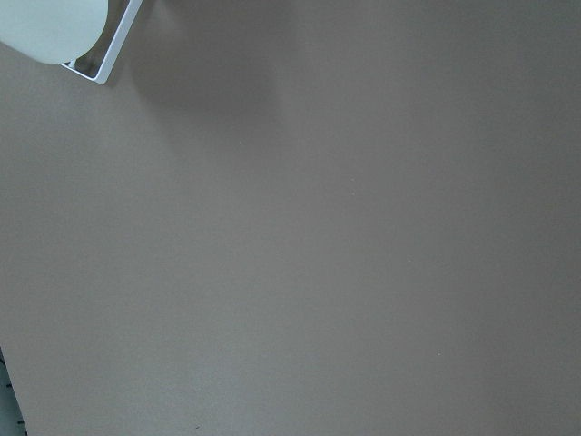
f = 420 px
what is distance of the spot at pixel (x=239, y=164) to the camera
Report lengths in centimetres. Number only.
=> 35.0
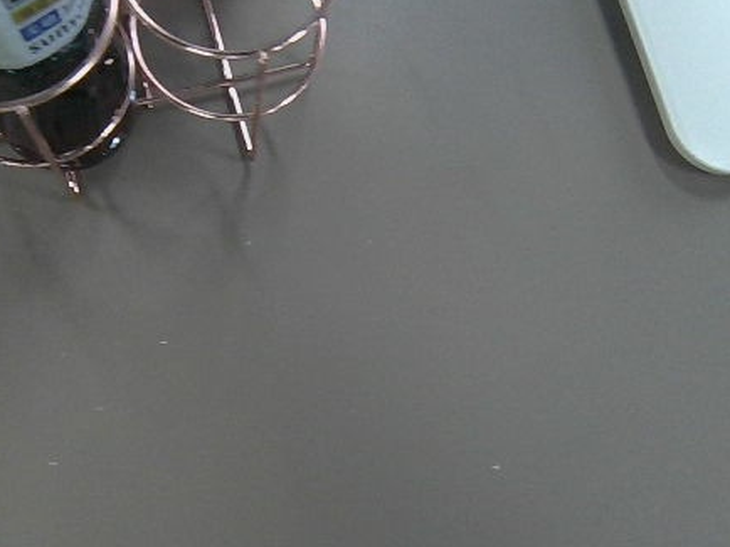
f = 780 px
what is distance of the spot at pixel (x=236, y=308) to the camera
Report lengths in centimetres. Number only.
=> 37.7
